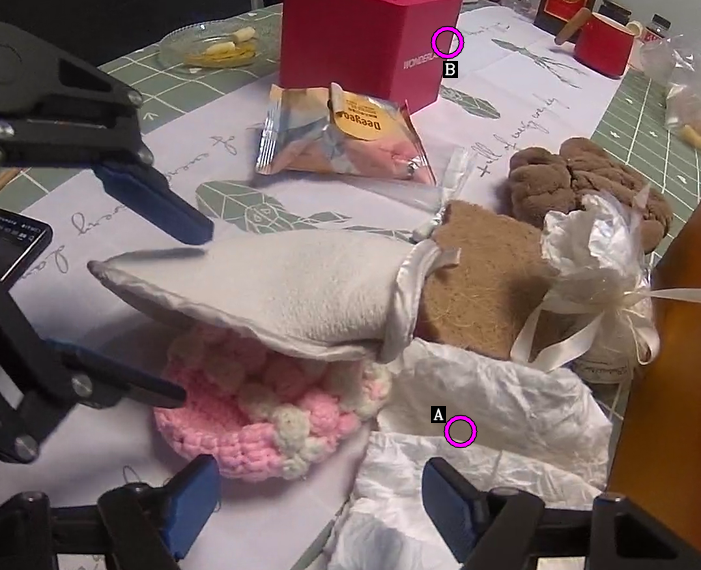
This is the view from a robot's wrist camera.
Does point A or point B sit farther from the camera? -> point B
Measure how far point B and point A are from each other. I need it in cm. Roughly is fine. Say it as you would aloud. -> thirty-six centimetres
